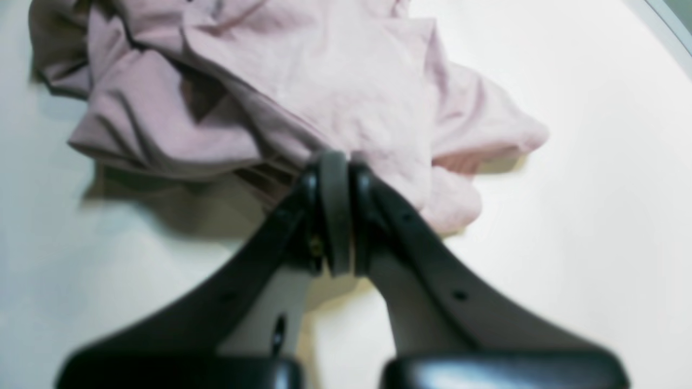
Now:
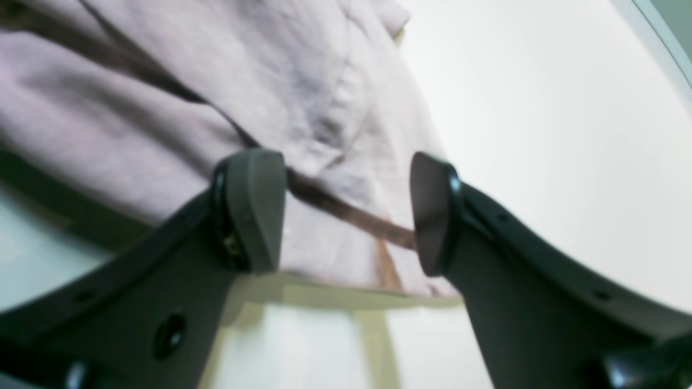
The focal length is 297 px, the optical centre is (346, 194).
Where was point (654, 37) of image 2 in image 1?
out of view
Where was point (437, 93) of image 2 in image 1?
[568, 184]
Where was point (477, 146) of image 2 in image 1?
[607, 231]
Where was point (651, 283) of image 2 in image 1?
out of view
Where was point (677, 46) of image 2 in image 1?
out of view
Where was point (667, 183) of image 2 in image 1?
out of view
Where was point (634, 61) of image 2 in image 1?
out of view
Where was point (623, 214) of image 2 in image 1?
out of view
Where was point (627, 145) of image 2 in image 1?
out of view
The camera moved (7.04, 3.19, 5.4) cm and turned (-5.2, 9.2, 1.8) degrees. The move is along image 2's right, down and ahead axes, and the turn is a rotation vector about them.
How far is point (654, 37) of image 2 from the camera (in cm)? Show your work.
In image 1: out of view, so can't triangulate
Estimated depth ≈ 30.2 cm
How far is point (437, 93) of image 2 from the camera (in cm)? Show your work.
In image 1: (568, 184)
Lens distortion: small
Corrected for the turn = (568, 184) rotated by (5.2, -9.2, -1.8) degrees = (502, 153)
Parallax in x = 502 - 437 = 65 px
Pixels from centre = 502 - 346 = 156 px
Depth = (focal length × move right - pixels from centre × move ahead) / parallax = (297 × 7.04 - 156 × 5.4) / 65 = (2090.88 - 842.4) / 65 = 1248.48 / 65 = 19.2 cm
